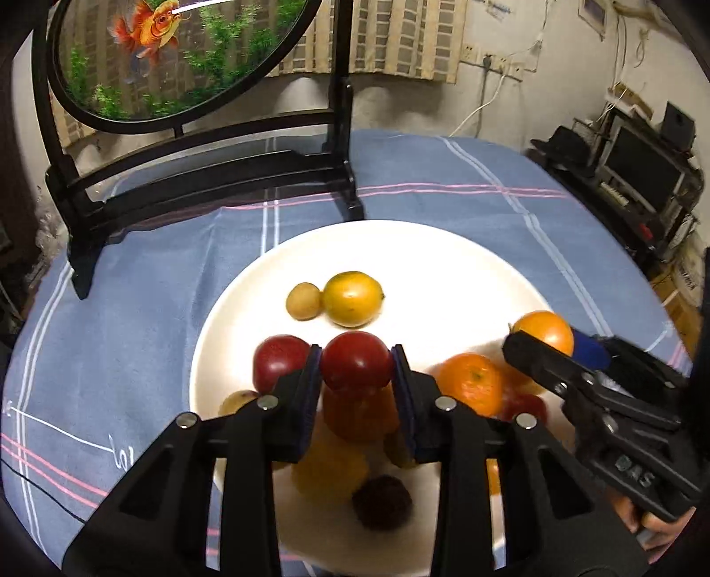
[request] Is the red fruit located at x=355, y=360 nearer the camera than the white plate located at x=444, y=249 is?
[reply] yep
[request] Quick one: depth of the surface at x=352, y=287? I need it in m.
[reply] about 0.175 m
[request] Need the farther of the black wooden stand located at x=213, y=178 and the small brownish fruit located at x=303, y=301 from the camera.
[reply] the black wooden stand
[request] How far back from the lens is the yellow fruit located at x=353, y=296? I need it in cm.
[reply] about 17.3 cm
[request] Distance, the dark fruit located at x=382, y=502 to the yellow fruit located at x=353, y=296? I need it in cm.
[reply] about 12.2 cm
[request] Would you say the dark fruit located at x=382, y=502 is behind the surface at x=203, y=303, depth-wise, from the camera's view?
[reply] nope
